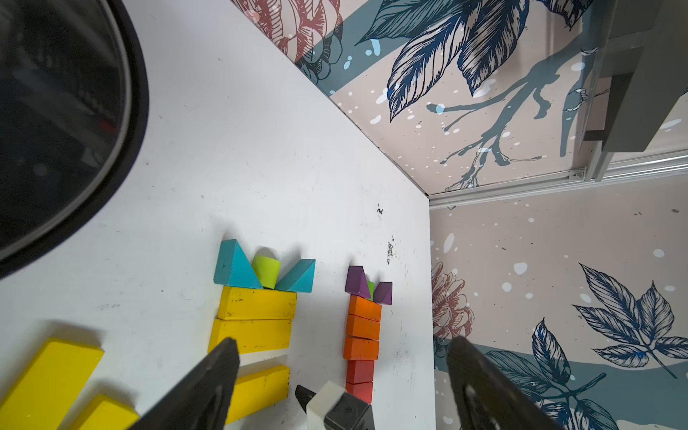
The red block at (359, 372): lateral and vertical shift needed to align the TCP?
1.1 inches to the right / 12.1 inches down
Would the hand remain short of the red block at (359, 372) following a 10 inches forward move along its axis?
nope
